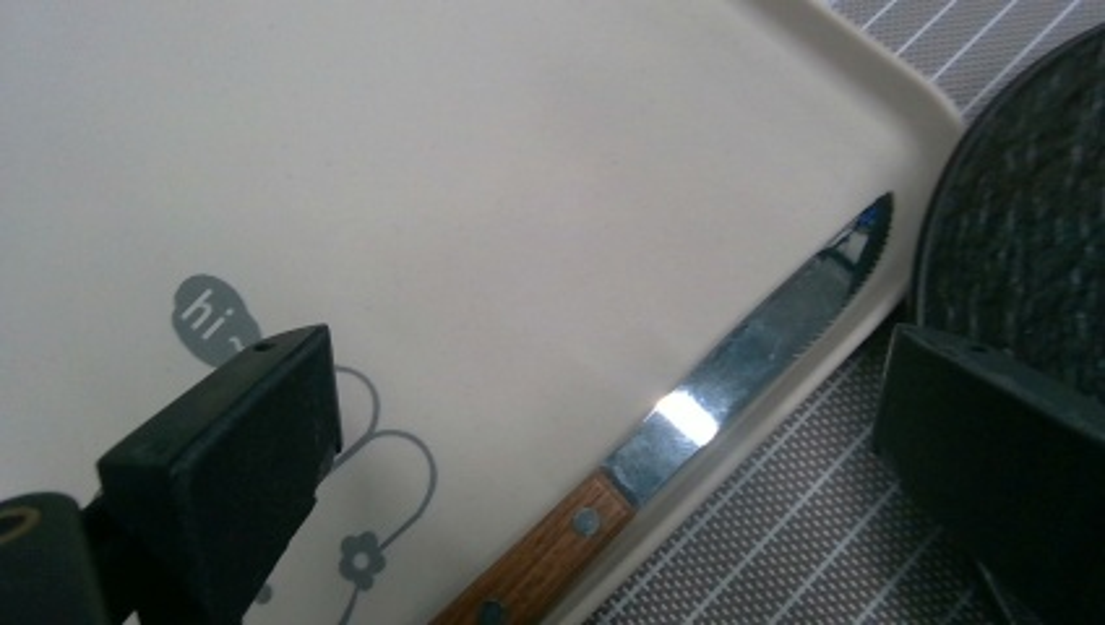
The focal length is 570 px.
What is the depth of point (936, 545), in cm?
13.0
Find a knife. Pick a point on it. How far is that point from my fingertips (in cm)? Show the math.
Where the fingertips would meet: pixel (595, 355), depth ≈ 11.2 cm
Knife: pixel (519, 587), depth ≈ 12.3 cm
Ahead = object depth - fingertip depth = 12.3 - 11.2 = 1.1 cm
Right of the fingertips ≈ -1.6 cm
Down from the fingertips ≈ 5.2 cm
Distance = √(ahead² + right² + down²) = √(1.1² + (-1.6)² + 5.2²) = 5.6 cm
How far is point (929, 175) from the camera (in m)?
0.15
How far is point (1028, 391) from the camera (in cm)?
6.8
